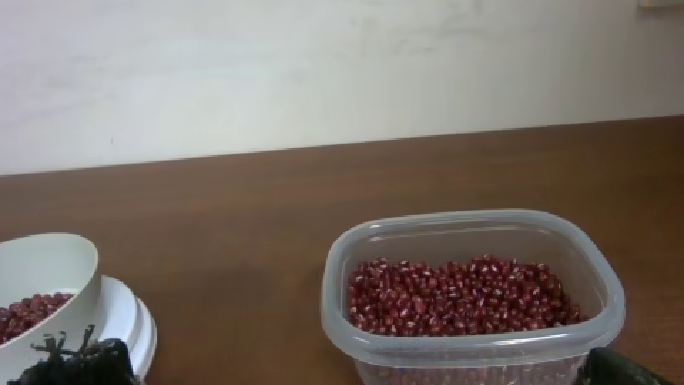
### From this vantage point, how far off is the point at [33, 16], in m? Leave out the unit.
0.568

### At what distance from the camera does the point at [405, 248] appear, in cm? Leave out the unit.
31.6

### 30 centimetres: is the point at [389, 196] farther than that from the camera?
Yes.

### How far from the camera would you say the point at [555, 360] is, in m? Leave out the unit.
0.214

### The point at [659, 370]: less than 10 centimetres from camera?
No.

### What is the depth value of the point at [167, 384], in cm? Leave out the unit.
31.1

